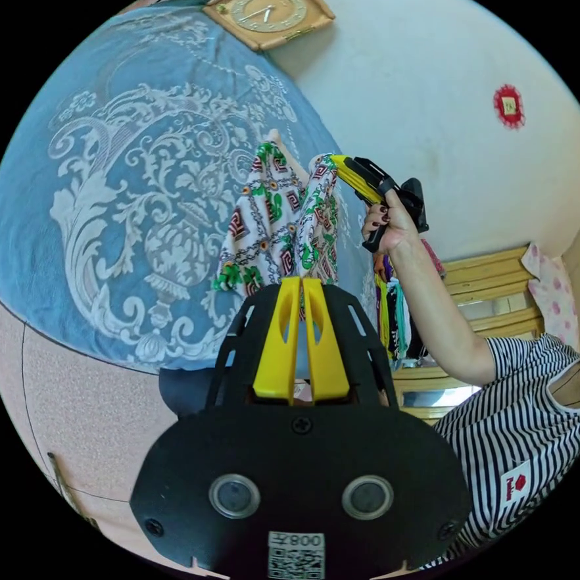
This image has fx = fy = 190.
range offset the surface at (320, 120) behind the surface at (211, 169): 0.493m
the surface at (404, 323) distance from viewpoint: 0.909m
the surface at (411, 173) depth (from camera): 0.976m
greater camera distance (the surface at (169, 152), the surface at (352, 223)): the surface at (352, 223)
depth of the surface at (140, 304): 0.154m
